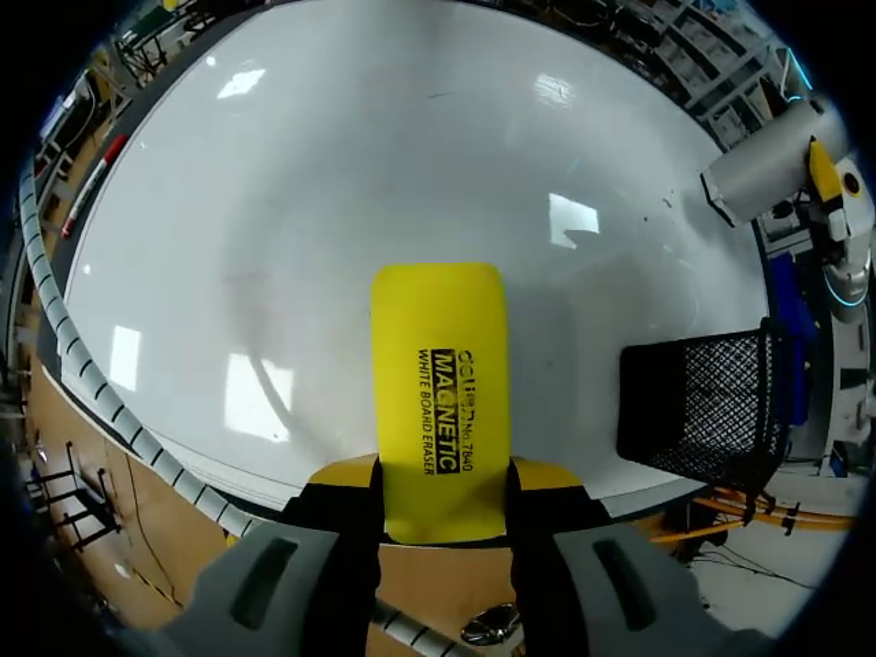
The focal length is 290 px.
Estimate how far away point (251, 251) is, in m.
0.124
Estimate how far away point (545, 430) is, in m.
0.140
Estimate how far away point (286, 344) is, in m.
0.123
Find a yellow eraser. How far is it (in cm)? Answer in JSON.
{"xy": [440, 318], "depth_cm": 9.3}
